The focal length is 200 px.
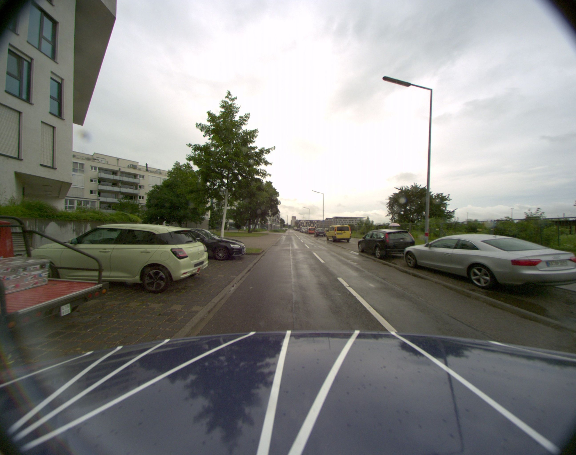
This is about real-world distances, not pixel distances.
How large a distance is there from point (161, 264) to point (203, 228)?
2362 inches

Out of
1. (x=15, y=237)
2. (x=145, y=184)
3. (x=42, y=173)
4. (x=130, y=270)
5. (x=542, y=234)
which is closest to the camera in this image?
(x=15, y=237)

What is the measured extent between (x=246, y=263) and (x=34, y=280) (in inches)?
264

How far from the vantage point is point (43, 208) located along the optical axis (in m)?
8.34

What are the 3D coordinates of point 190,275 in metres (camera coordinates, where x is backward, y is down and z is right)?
(-4.81, 1.08, -2.35)

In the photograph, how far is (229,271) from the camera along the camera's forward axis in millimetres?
7624

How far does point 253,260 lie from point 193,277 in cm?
522

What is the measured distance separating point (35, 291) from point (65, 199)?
24323 mm

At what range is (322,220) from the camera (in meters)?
40.0

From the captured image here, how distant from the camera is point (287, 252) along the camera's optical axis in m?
13.8

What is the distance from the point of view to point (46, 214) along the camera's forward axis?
330 inches

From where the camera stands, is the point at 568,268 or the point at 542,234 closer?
the point at 568,268

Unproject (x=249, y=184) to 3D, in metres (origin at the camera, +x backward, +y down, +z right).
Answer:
(-12.81, -2.89, -2.49)

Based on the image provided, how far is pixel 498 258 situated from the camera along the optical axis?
508 cm

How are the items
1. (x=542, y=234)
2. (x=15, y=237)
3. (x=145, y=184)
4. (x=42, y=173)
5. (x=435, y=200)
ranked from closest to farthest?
(x=15, y=237) → (x=42, y=173) → (x=542, y=234) → (x=435, y=200) → (x=145, y=184)

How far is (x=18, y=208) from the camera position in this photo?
8099mm

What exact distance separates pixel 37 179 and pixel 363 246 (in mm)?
18282

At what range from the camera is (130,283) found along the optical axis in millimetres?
4348

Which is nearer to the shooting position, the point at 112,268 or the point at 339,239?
the point at 112,268

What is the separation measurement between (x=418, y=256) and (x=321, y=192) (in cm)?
3397

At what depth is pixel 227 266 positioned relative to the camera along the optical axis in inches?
331

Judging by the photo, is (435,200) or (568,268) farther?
(435,200)

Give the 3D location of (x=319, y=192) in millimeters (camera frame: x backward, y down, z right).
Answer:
(-40488, -7499, 6077)
